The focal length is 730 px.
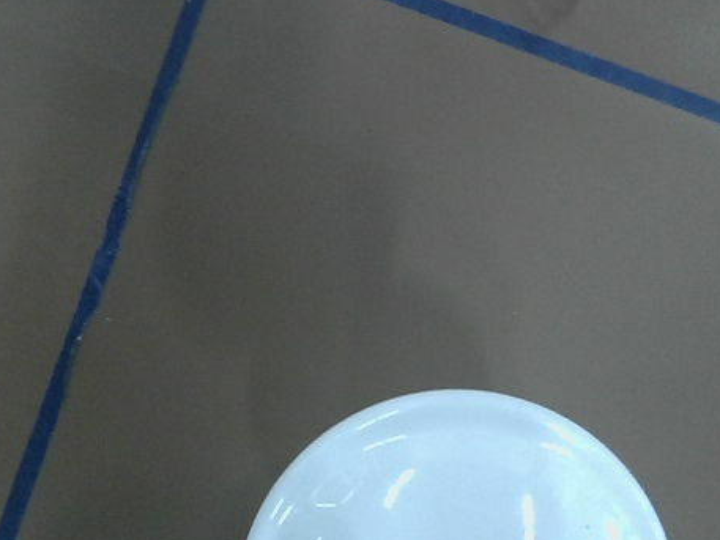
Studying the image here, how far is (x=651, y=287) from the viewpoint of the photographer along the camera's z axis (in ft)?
1.152

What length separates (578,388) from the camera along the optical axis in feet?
1.157

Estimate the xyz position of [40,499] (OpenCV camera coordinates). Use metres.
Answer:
(-0.152, 0.110, 0.362)

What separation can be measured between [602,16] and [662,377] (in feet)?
0.592

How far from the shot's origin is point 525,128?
1.161 feet

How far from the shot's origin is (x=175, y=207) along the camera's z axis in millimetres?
361

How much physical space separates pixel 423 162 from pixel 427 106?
0.092 ft

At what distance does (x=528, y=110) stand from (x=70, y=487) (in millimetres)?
287

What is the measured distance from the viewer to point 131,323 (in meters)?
0.361

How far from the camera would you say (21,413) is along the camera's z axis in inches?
14.28

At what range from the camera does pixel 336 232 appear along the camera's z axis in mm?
358

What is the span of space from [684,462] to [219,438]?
0.227 metres

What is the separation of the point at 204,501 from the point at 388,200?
0.558 ft

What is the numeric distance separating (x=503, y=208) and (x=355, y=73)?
98 mm

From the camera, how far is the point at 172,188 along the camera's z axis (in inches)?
14.20

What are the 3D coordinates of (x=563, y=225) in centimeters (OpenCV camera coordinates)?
(10.0, -2.2, 35.3)

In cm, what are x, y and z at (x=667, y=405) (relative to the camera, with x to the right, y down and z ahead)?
(15.1, 6.7, 35.1)

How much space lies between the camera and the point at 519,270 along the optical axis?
1.162ft
